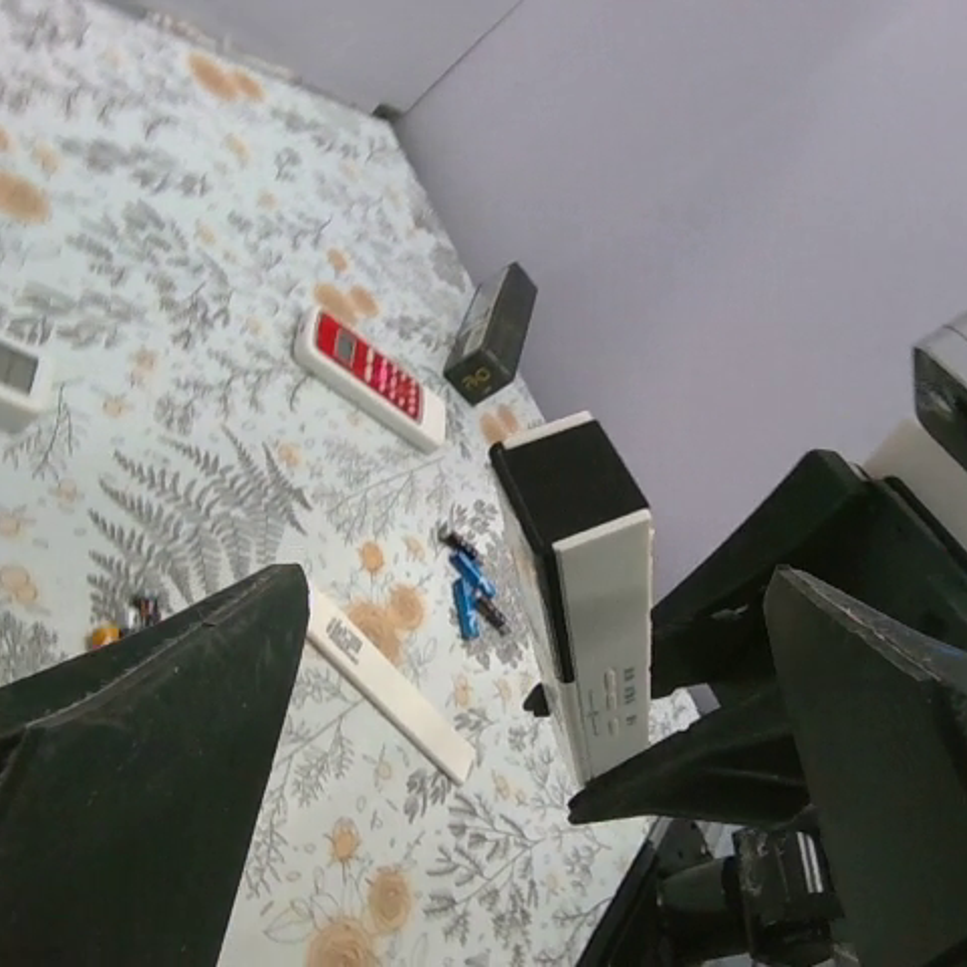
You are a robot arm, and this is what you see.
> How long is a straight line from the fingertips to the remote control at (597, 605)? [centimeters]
1.4 centimetres
